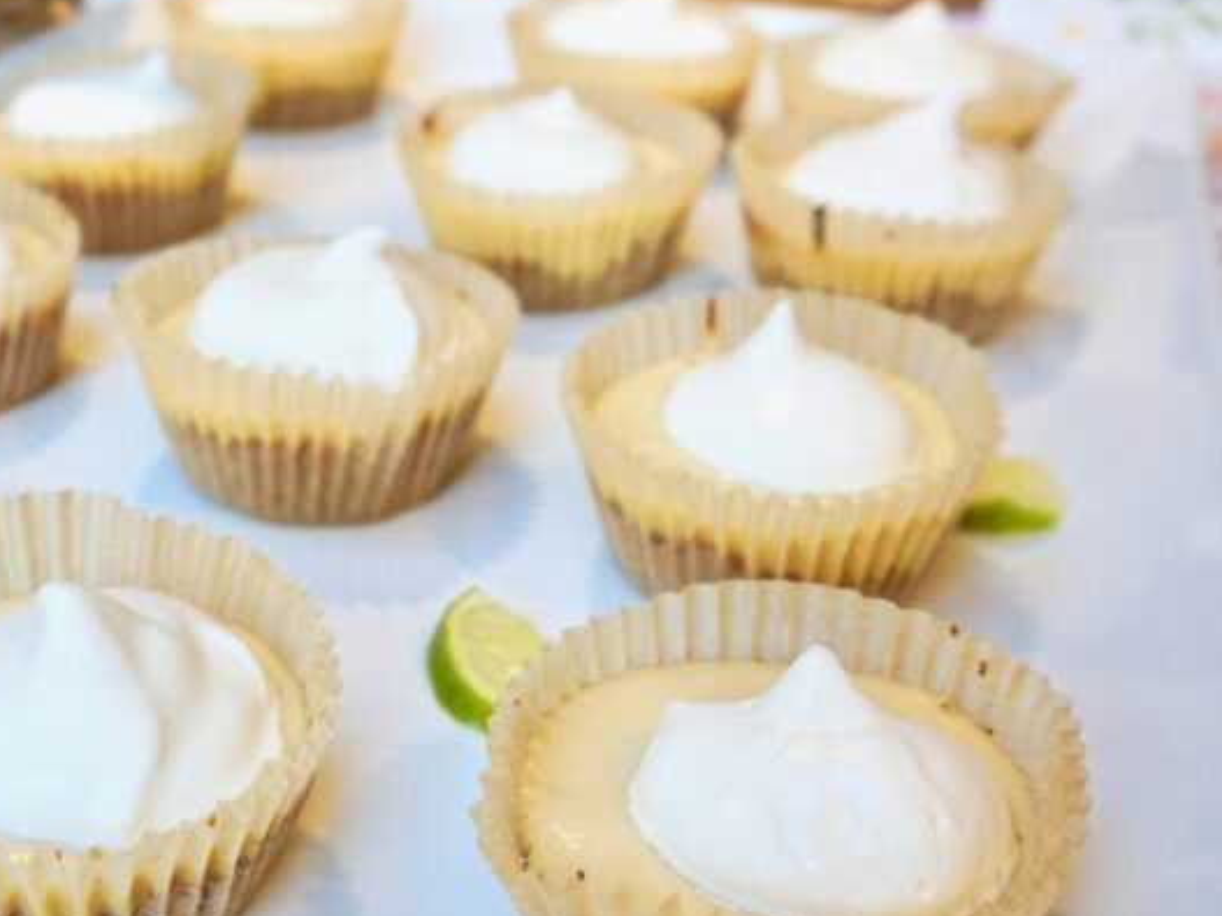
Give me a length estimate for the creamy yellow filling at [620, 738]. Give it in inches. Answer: 2.5 in
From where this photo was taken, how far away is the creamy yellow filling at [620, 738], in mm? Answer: 422 mm
